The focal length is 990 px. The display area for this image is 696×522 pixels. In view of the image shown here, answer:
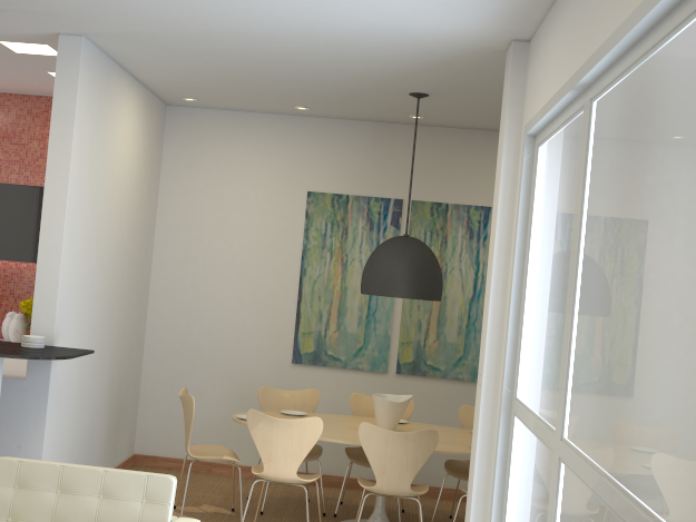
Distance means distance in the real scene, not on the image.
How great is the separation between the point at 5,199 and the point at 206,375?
2.31 metres

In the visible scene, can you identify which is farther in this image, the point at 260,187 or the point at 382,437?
the point at 260,187

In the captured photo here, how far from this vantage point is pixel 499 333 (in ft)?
17.7

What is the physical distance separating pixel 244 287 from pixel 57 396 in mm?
2572

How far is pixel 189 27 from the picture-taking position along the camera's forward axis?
5.75 metres

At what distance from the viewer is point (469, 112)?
784 cm

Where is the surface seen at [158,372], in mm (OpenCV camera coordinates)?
(-1665, 979, 8598)

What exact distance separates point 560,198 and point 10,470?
2641 millimetres

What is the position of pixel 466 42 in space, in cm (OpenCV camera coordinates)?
(66, -123, 560)

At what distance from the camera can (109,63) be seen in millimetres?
6791

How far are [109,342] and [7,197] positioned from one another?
1.83 meters

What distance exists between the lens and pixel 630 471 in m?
2.87

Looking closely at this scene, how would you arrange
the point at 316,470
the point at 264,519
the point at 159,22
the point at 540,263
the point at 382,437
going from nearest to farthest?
the point at 540,263
the point at 159,22
the point at 382,437
the point at 264,519
the point at 316,470

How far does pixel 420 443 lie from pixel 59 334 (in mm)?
2412

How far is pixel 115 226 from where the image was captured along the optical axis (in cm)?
731

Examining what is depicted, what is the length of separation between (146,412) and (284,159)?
99.6 inches

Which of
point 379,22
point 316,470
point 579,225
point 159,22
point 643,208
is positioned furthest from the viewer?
point 316,470

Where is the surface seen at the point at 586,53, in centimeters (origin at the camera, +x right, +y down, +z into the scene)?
(90, -78, 377)

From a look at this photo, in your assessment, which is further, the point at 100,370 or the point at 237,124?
the point at 237,124

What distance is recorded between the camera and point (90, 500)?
4.03 m

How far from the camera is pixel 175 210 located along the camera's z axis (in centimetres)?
862

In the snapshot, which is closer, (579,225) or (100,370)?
(579,225)

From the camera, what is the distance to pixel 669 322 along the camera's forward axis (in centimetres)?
263
